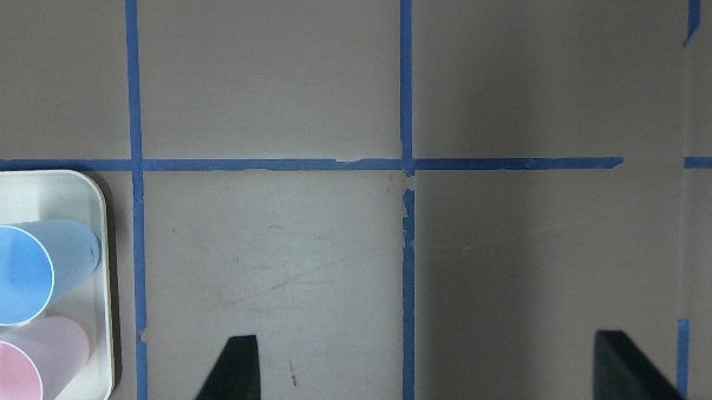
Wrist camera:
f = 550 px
the cup near (x=49, y=255) lateral position vs fingertips ... Left 27 cm
fingertip approach offset of the cup near (x=49, y=255) ... 25 cm
